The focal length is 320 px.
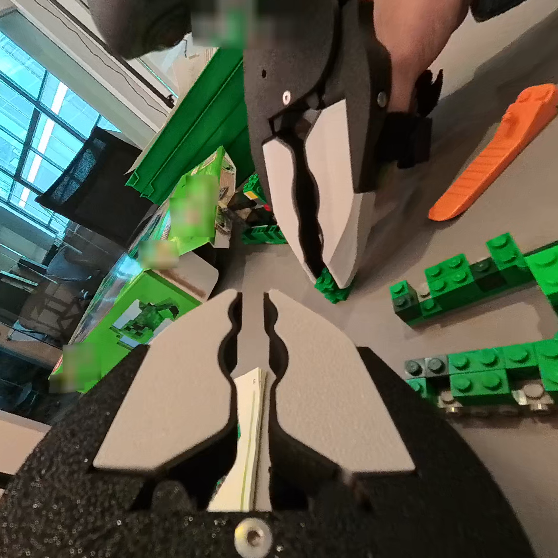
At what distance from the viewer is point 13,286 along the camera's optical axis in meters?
4.558

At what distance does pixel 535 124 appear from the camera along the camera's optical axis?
171 millimetres

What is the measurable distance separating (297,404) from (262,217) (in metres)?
0.243

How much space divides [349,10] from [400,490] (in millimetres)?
172

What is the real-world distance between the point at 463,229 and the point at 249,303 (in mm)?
167

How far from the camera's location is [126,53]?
0.135m

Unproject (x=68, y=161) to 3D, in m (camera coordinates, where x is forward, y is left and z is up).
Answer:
(4.704, 3.159, 1.713)

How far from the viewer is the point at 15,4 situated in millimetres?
3106

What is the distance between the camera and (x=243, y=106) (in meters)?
0.424

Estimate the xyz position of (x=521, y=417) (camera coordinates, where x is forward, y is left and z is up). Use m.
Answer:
(0.108, -0.078, -0.046)

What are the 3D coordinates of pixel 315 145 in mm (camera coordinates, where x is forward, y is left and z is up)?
(176, -17, 66)

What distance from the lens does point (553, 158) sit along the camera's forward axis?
6.31 inches

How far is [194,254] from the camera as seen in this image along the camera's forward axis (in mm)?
332

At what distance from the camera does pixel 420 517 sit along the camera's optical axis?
54 millimetres

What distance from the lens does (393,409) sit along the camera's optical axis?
76 millimetres

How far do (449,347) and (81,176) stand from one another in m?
1.413
